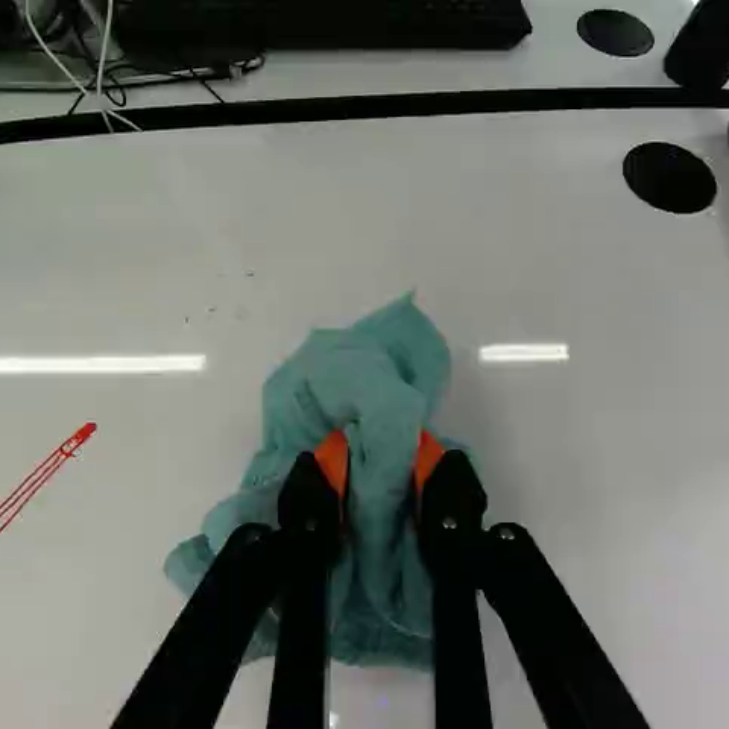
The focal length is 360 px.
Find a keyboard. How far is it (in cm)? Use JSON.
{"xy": [148, 26], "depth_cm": 36.0}
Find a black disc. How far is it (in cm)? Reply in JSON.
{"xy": [669, 175], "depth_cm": 34.1}
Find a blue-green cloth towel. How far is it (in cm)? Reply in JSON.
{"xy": [371, 378], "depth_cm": 17.0}
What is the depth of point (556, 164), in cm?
34.6
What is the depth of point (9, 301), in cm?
29.5
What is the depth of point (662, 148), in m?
0.351
